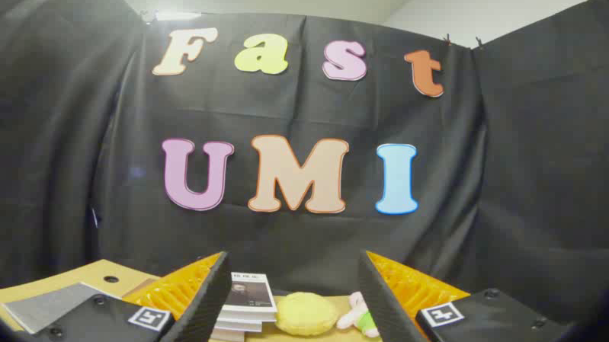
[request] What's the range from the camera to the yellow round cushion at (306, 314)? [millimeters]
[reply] 515
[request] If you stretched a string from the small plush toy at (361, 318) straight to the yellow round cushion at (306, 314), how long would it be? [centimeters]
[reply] 14.6
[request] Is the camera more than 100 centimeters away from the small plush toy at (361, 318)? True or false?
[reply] False
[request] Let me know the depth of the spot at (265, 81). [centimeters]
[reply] 97.7
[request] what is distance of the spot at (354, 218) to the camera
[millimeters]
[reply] 931
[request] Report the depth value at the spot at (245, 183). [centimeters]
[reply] 94.5
